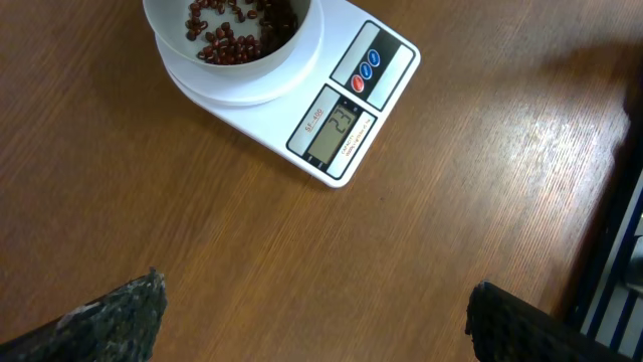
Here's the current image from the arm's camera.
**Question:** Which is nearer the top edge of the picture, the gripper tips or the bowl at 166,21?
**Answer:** the bowl at 166,21

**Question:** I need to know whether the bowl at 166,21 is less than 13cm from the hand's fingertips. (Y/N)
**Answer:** N

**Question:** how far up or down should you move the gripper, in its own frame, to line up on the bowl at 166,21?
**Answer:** up 7.3cm

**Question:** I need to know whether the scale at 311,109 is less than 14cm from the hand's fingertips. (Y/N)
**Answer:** N

